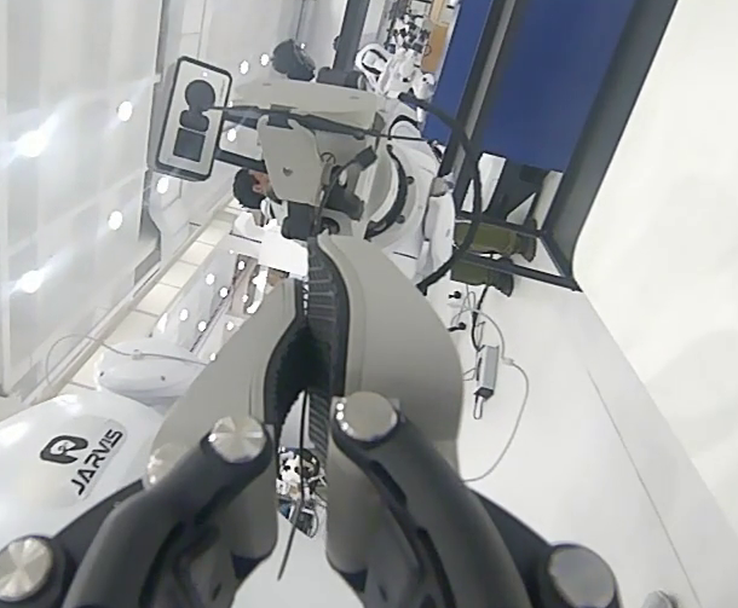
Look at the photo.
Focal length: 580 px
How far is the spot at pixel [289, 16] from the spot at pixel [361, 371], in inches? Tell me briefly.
From the spot at pixel [289, 16] to the spot at pixel [361, 371] it is 279.1 in.
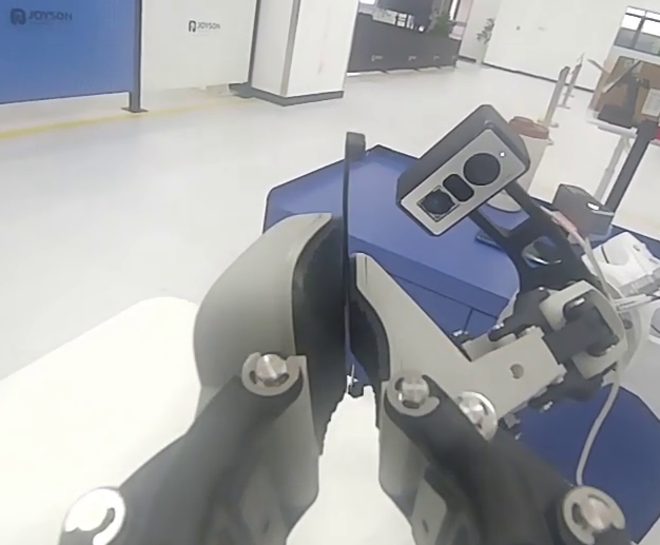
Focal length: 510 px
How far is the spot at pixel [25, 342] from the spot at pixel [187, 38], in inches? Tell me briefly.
From the spot at pixel [25, 342] to the spot at pixel [187, 38] it is 120.8 in.
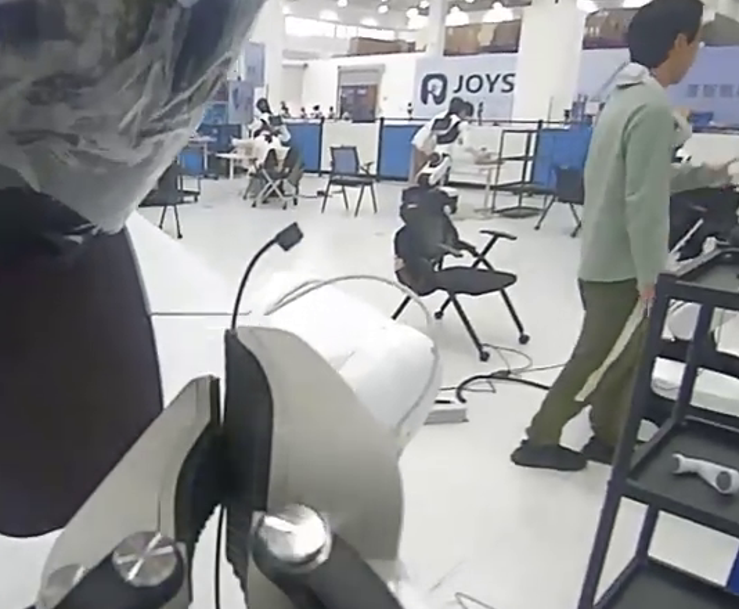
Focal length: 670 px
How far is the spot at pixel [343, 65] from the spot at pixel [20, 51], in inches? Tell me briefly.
From the spot at pixel [343, 65] to the spot at pixel [20, 51] it is 246.8 in.
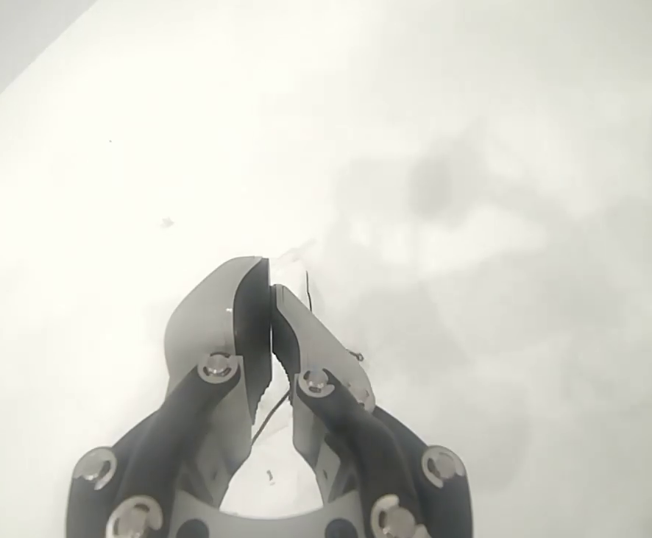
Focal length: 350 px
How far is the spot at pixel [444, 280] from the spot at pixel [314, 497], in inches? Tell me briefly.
From the spot at pixel [444, 280] to the spot at pixel [314, 497] it is 7.2 in.
